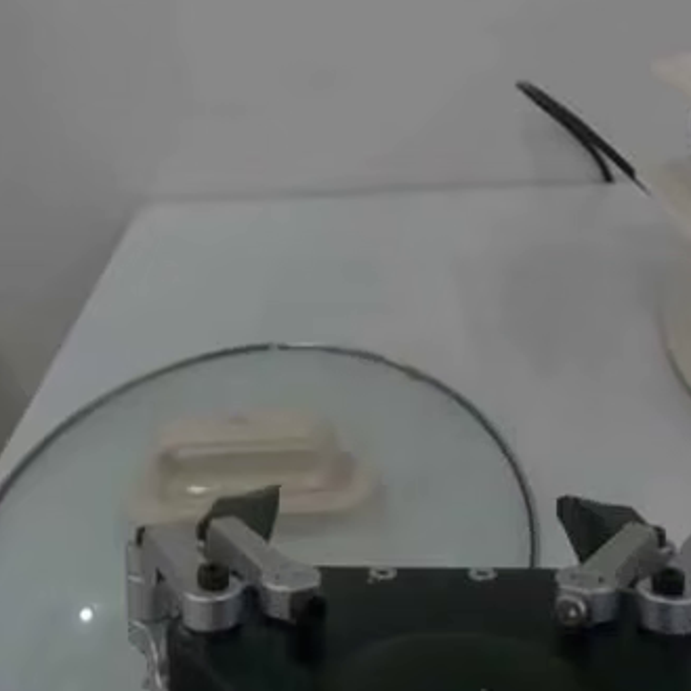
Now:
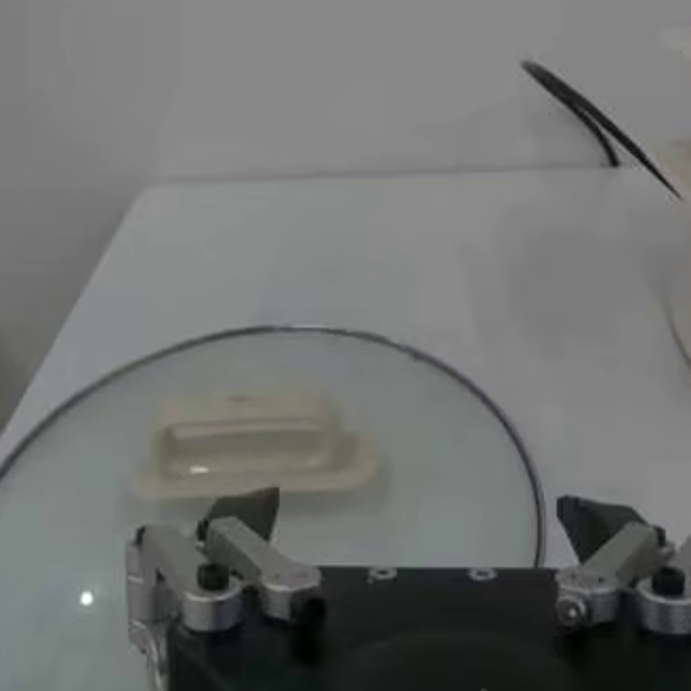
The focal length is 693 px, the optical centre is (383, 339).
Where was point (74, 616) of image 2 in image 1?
[75, 631]
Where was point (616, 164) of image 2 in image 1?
[610, 181]
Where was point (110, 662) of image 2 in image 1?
[109, 681]
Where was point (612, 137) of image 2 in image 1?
[605, 155]
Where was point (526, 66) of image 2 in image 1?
[522, 87]
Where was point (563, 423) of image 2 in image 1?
[558, 441]
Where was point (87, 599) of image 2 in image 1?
[87, 615]
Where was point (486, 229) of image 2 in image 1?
[482, 248]
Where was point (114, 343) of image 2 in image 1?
[114, 362]
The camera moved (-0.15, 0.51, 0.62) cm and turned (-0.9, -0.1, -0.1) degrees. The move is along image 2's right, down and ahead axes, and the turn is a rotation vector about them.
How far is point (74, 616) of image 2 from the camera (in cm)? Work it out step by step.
In image 1: (75, 631)
Lens distortion: small
Corrected for the turn = (75, 631) rotated by (0.9, 0.1, 0.1) degrees = (78, 618)
Shift in x = 78 − 74 = 4 px, too small to triangulate
Estimated depth ≈ 30.1 cm
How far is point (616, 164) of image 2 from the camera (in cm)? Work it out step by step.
In image 1: (610, 181)
Lens distortion: small
Corrected for the turn = (610, 181) rotated by (0.9, 0.1, 0.1) degrees = (612, 170)
Shift in y = 170 − 164 = 6 px, too small to triangulate
Estimated depth ≈ 67.3 cm
